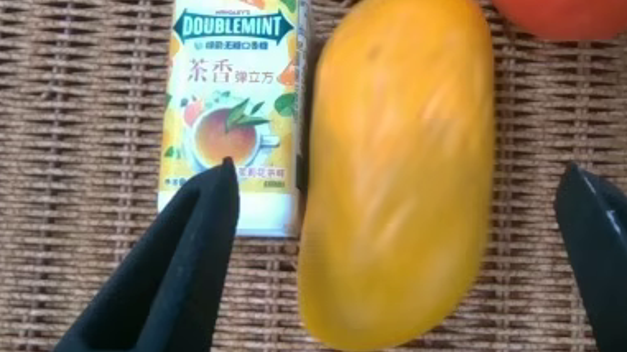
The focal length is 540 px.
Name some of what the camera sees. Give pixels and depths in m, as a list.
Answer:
- mango [394,163]: 0.150 m

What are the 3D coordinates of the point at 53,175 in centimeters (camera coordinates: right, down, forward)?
(-9.7, 0.0, 21.0)

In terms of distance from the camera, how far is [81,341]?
0.080 m

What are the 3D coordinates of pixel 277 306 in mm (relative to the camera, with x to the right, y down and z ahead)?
(-13, 48, 196)

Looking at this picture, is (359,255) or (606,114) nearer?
(359,255)

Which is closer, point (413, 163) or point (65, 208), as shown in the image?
point (413, 163)

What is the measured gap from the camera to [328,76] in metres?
0.164

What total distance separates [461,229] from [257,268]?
0.268 feet

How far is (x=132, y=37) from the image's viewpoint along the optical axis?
21.7 cm

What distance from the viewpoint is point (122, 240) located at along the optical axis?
20.4cm

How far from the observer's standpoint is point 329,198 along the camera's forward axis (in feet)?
0.514

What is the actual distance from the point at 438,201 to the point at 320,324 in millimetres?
51

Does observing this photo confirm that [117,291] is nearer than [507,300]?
Yes

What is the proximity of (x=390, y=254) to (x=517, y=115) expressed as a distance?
0.296 ft

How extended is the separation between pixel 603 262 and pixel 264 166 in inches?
3.70

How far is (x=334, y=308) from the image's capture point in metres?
0.155

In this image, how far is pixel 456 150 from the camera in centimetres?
15.1

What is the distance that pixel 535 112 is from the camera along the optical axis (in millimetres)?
201
